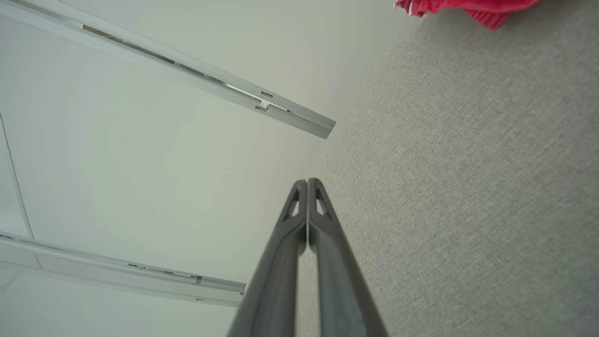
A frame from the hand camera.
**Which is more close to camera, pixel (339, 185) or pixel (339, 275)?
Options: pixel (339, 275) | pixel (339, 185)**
pixel (339, 275)

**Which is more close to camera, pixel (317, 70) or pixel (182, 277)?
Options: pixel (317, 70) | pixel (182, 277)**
pixel (317, 70)

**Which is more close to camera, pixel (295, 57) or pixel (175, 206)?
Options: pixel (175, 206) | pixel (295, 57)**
pixel (295, 57)

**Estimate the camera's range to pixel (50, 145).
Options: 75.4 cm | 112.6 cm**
75.4 cm

